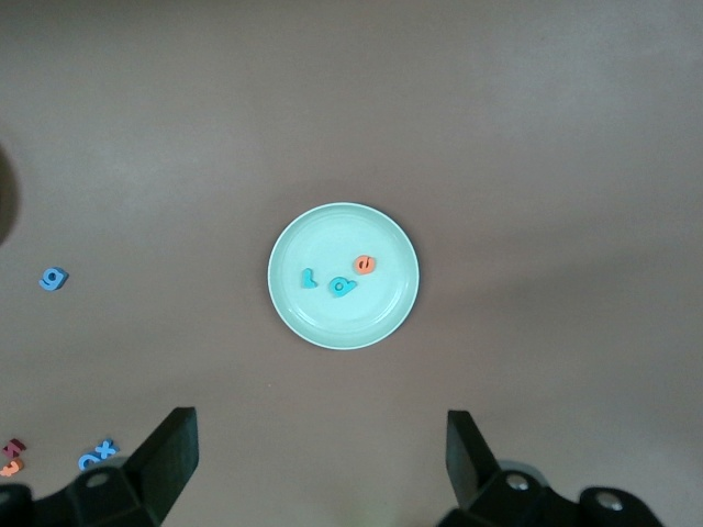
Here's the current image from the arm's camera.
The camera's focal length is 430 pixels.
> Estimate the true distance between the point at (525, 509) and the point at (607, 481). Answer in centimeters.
71.8 cm
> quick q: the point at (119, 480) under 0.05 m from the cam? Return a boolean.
False
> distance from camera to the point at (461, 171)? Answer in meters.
0.560 m
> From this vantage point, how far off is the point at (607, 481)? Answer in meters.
0.652 m
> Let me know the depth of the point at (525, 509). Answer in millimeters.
94 mm
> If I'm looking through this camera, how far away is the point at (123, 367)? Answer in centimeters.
60.7 cm
